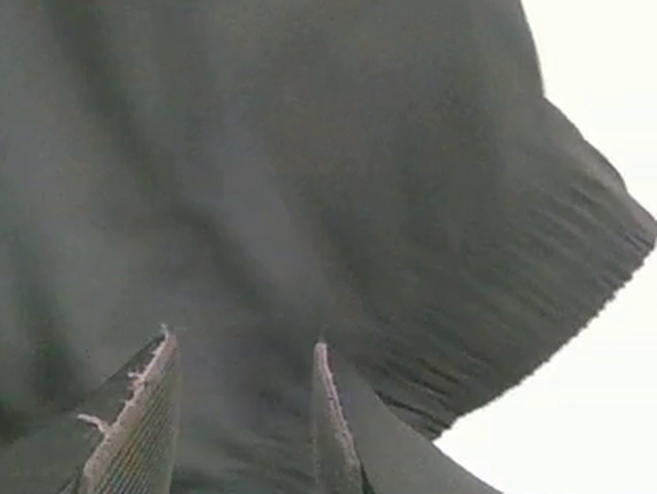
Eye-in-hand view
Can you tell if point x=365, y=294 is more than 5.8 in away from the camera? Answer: Yep
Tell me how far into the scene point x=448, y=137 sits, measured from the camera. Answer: 22.2 cm
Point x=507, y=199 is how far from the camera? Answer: 22.1 cm
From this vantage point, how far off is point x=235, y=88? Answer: 21.0 cm
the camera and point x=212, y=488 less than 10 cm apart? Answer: Nope
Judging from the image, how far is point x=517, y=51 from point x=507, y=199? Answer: 4.1 cm
